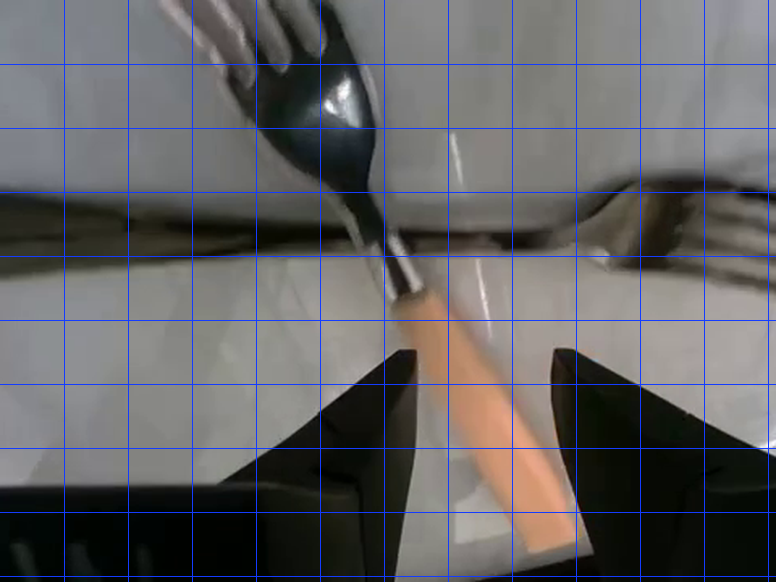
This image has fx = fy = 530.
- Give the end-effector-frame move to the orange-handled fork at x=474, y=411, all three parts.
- The three-part move needed to put the fingertips on the orange-handled fork at x=474, y=411 is 0.3 cm left, 2.9 cm down and 3.2 cm forward.
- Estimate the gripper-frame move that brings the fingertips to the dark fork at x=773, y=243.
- For the jaws to reach the dark fork at x=773, y=243, they need to travel 7.3 cm right, 1.9 cm up and 3.5 cm forward.
